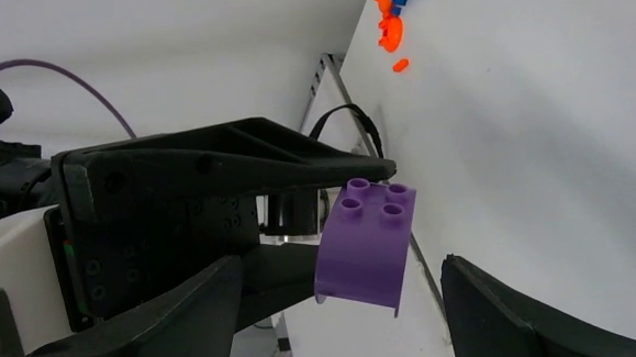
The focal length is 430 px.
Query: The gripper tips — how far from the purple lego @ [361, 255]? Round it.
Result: 1 centimeter
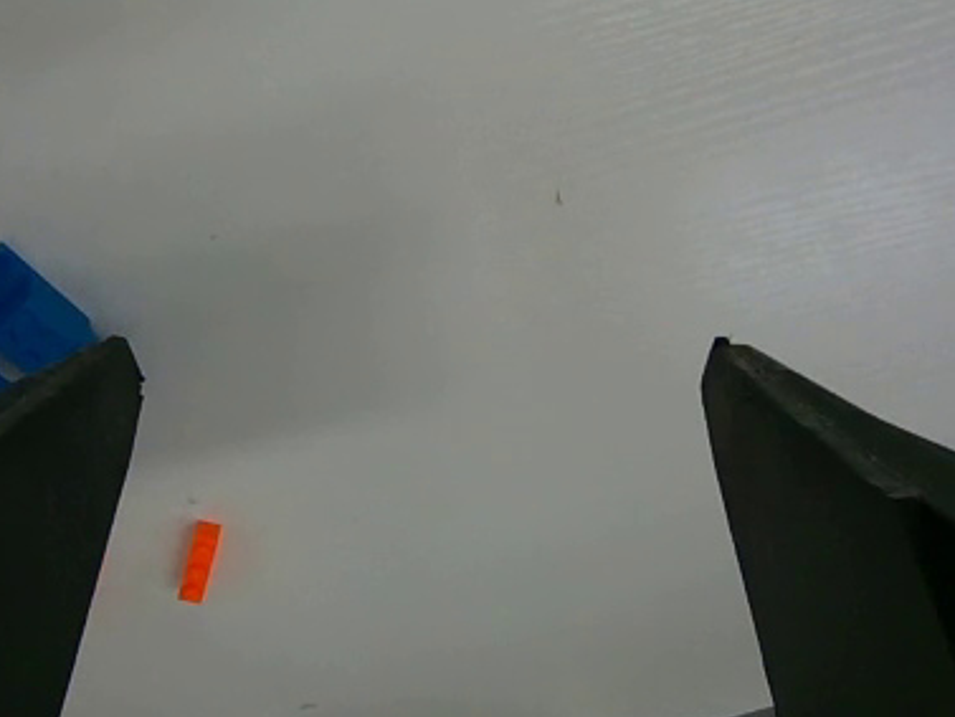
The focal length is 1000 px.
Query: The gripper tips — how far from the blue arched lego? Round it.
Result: 17 centimeters
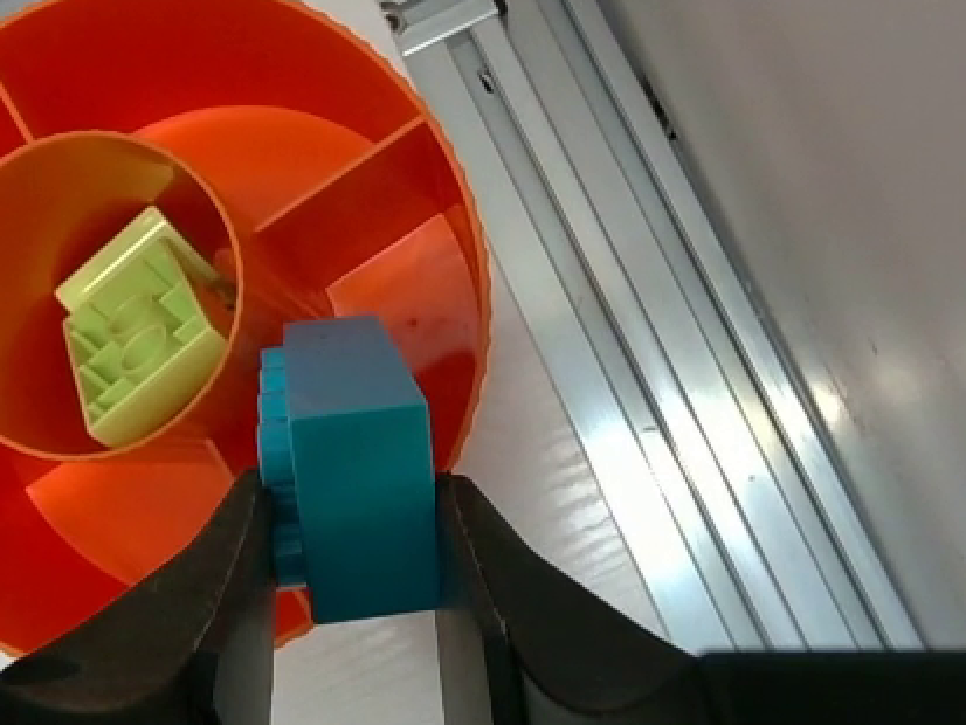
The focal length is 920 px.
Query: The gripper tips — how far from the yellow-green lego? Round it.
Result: 7 centimeters
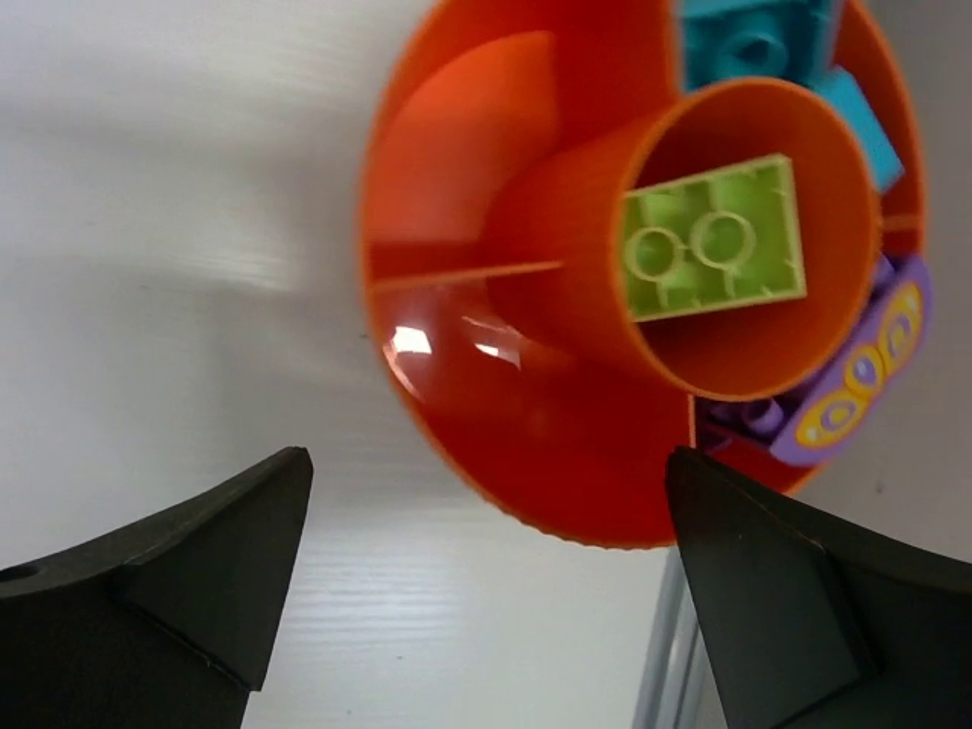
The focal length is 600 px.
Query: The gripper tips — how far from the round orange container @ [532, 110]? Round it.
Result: 12 centimeters
